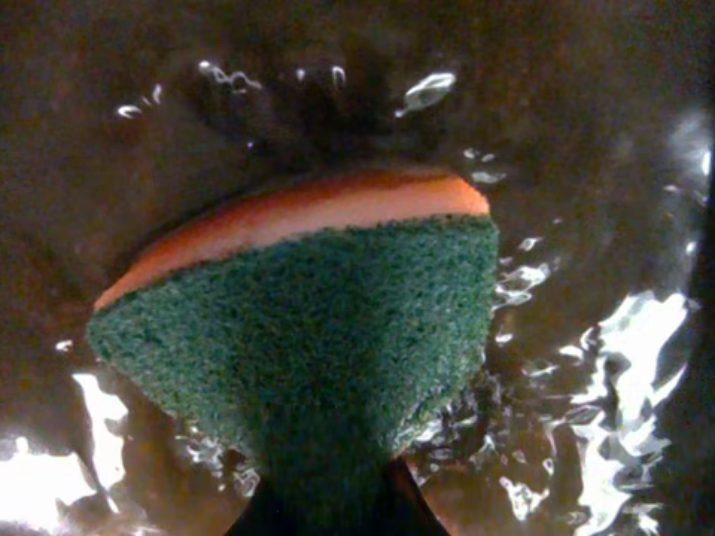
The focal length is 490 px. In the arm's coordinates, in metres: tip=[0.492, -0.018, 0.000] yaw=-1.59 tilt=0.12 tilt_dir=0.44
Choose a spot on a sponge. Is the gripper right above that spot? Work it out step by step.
Sponge: at (313, 343)
Going straight down, the gripper lands at: (339, 418)
Gap right in the picture ≈ -0.003 m
Gap up in the picture ≈ 0.028 m
Picture right, in the arm's axes = (cos(yaw), sin(yaw)) = (cos(-1.59), sin(-1.59)) = (-0.019, -1.000)
Picture up, in the arm's axes = (-sin(yaw), cos(yaw)) = (1.000, -0.019)
Move = gap right * picture right + gap up * picture up = -0.003 * (-0.019, -1.000) + 0.028 * (1.000, -0.019) = (0.028, 0.002) m
Target = tip + move = (0.492, -0.018) + (0.028, 0.002) = (0.520, -0.016) m
Distance to move = sqrt(0.028^2 + 0.002^2) = 0.028 m
Lined up (within 0.02 m)? 0.028 >= 0.02, so no
